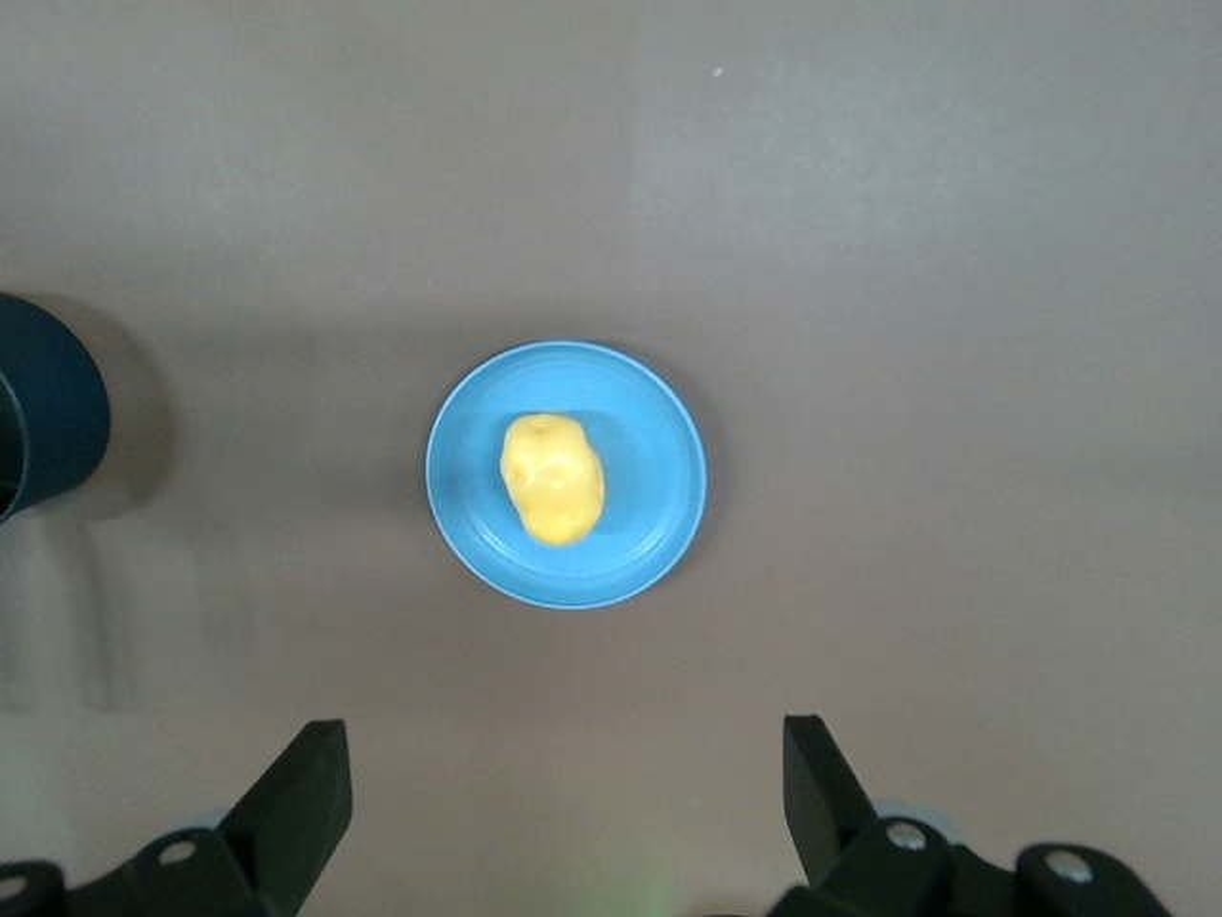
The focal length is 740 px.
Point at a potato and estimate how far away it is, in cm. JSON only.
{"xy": [550, 478], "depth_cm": 48.0}
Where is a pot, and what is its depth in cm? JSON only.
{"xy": [48, 419], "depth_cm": 49.3}
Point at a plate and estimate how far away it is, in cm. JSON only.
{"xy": [659, 526], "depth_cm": 53.5}
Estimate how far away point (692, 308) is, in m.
0.500
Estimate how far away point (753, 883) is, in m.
0.632
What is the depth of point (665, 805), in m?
0.616
